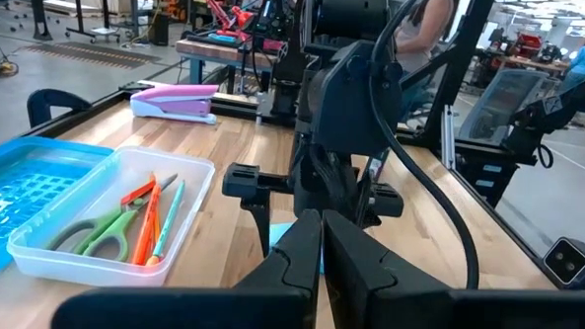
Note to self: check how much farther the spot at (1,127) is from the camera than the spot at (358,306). roughly 219.8 cm
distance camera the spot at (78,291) roughly 27.1 cm
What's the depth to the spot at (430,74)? roughly 68.9 cm
